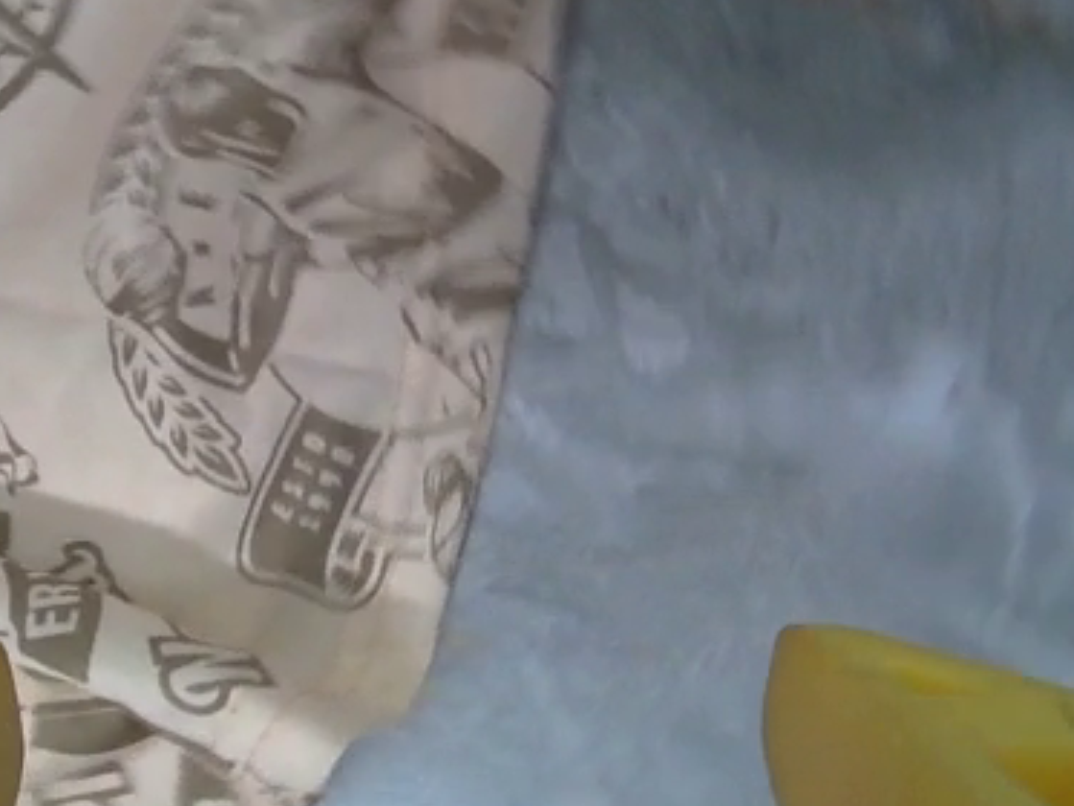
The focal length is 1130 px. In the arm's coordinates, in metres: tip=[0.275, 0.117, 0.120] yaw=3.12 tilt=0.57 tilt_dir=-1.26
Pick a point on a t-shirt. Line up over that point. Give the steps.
T-shirt: pixel (4, 116)
Spot straight below the gripper: (513, 520)
Error right in the picture: about -0.097 m
Error up in the picture: about 0.076 m
Picture right, in the arm's axes = (cos(yaw), sin(yaw)) = (cos(3.12), sin(3.12)) = (-1.000, 0.022)
Picture up, in the arm's axes = (-sin(yaw), cos(yaw)) = (-0.022, -1.000)
Move = error right * picture right + error up * picture up = -0.097 * (-1.000, 0.022) + 0.076 * (-0.022, -1.000) = (0.095, -0.078) m
New position = tip + move = (0.275, 0.117) + (0.095, -0.078) = (0.370, 0.039) m
Distance to move = sqrt(0.095^2 + (-0.078)^2) = 0.123 m
Lined up to begin with (within 0.02 m)? 0.123 >= 0.02, so no
